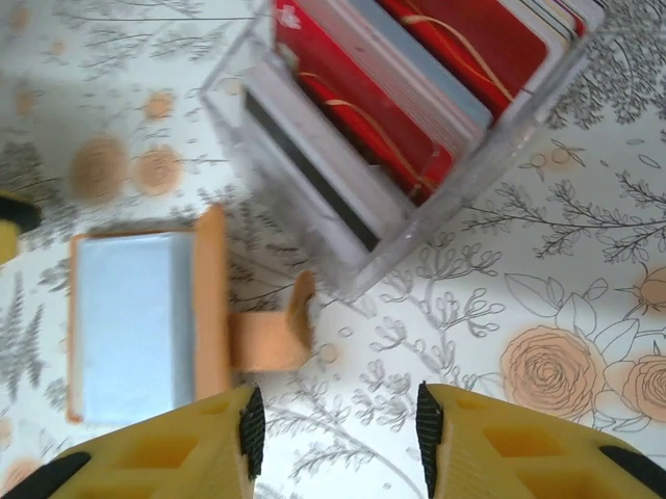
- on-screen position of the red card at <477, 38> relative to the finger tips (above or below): above
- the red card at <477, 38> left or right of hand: right
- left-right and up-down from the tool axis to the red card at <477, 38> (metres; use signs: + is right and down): (0.041, -0.078)
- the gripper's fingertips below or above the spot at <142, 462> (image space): above
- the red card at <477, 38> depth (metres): 0.120
